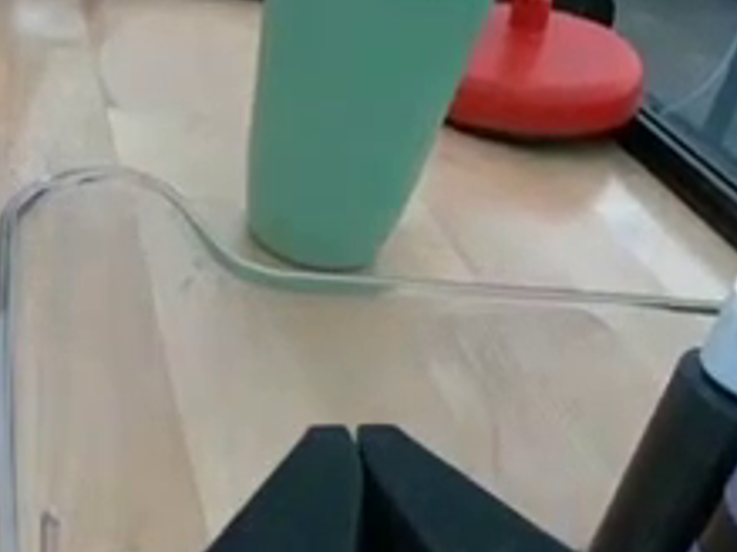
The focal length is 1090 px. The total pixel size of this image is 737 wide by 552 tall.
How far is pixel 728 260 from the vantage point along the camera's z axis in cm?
53.6

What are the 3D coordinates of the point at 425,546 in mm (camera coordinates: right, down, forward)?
(4, 19, 79)

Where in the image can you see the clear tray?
(45,392)

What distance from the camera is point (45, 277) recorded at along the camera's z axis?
1.243 ft

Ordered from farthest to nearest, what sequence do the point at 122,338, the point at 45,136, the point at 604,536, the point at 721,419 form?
1. the point at 45,136
2. the point at 122,338
3. the point at 604,536
4. the point at 721,419

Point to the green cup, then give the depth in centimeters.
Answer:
[365,89], 38.9 centimeters

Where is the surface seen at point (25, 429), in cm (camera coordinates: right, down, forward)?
(-10.0, 4.5, 30.9)

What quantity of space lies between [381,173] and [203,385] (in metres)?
0.113

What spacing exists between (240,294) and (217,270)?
1.7cm

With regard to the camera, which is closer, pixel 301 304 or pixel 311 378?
pixel 311 378

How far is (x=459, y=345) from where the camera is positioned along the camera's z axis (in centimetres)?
41.2

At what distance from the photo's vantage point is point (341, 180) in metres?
0.412

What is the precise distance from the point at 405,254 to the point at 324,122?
86mm

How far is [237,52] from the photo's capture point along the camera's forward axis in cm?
62.7

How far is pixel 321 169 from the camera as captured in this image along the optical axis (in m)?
0.410

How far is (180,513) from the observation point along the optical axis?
29.7cm

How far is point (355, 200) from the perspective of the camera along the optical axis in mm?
419

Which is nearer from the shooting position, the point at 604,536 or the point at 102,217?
the point at 604,536

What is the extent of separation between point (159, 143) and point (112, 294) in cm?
13.2
